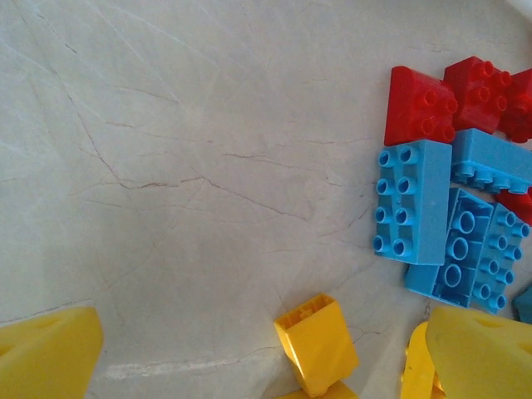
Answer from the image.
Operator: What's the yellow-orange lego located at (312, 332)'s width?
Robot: 0.032 meters
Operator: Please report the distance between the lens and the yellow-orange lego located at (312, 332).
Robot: 0.158 meters
